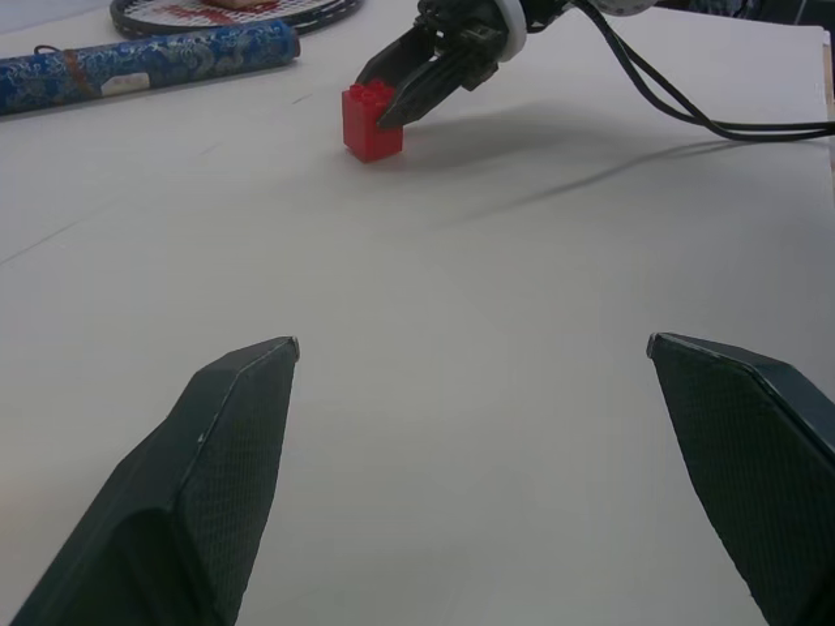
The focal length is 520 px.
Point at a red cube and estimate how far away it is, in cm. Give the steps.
Position in the image: (372, 120)
Opposite edges: (363, 86), (378, 160)
Size in the image = √((378 - 363)² + (160 - 86)²) = 76 px
True size ≈ 4.7 cm
Distance = focal length × true size / size in the image = 520 × 4.7 / 76 = 32.2 cm
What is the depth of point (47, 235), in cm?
28.5
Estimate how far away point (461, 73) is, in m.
0.320
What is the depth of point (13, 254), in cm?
27.1
